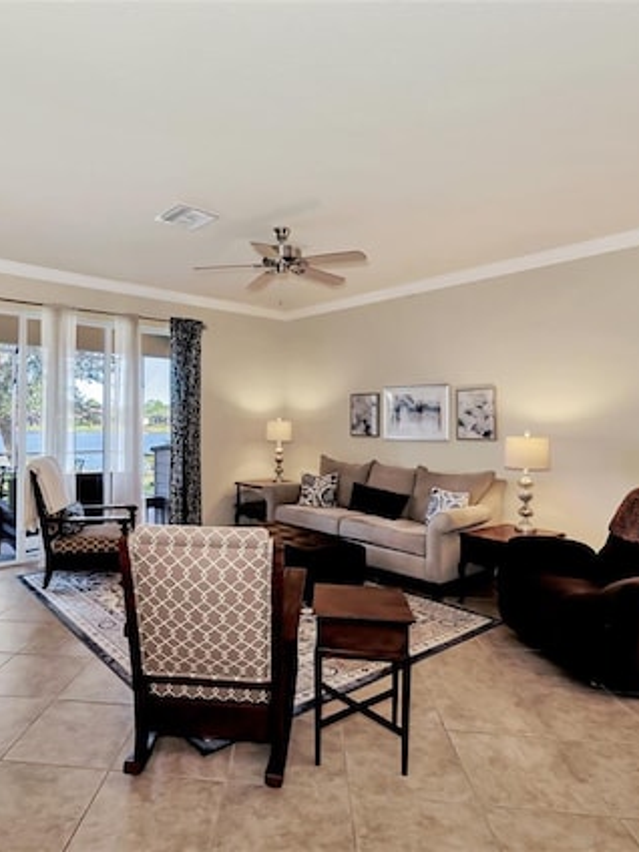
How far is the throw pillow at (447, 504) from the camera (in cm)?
477.7
